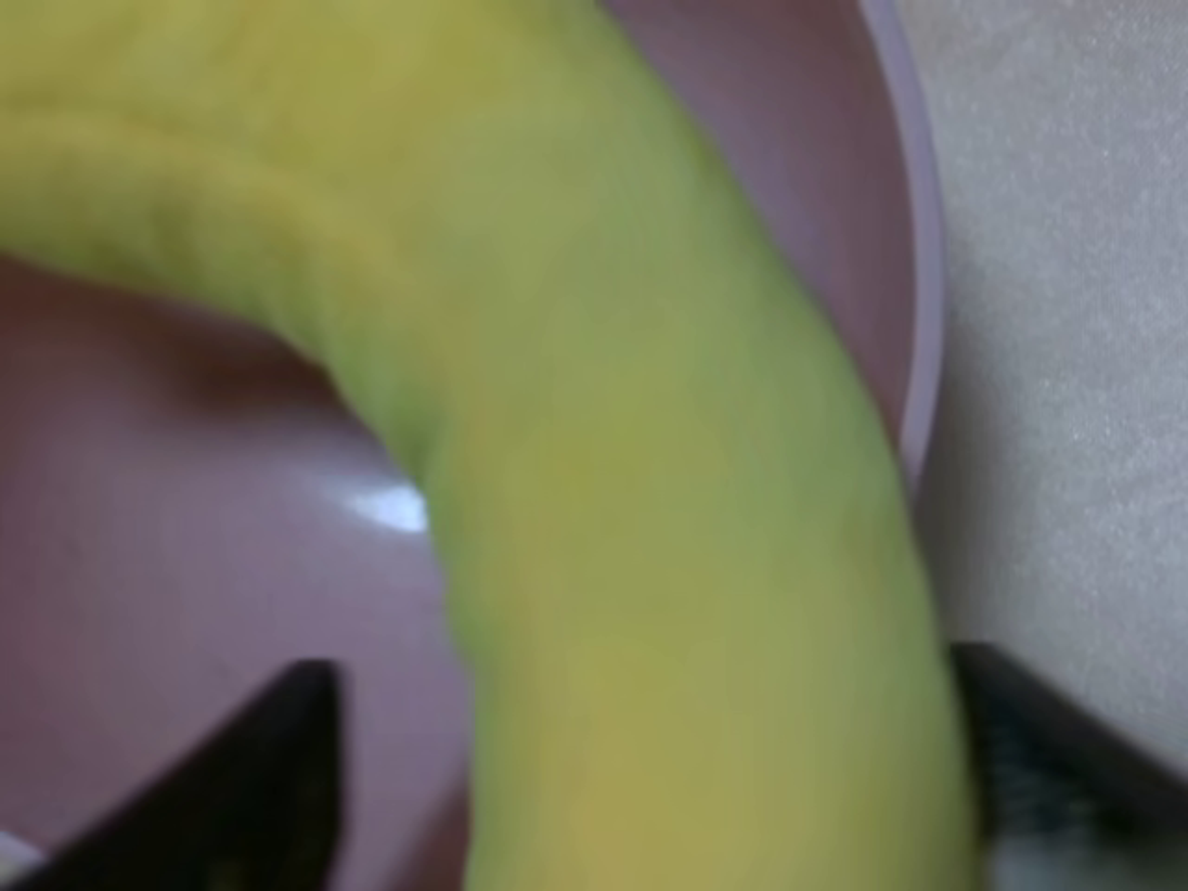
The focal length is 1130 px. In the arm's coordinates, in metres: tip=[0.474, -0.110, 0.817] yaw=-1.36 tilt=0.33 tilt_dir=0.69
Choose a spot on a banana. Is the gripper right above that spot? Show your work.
Banana: pixel (613, 464)
Where the gripper would land: (621, 728)
Offset right in the image ≈ 0.000 m
Offset up in the image ≈ 0.031 m
Image right, in the arm's axes = (cos(yaw), sin(yaw)) = (cos(-1.36), sin(-1.36)) = (0.209, -0.978)
Image up, in the arm's axes = (-sin(yaw), cos(yaw)) = (0.978, 0.209)
Move = offset right × image right + offset up × image up = 0.000 × (0.209, -0.978) + 0.031 × (0.978, 0.209) = (0.030, 0.006) m
Target = tip + move = (0.474, -0.110) + (0.030, 0.006) = (0.504, -0.104) m
Distance to move = √(0.030² + 0.006²) = 0.031 m
Lined up (within 0.02 m)? 0.031 ≥ 0.02, so no
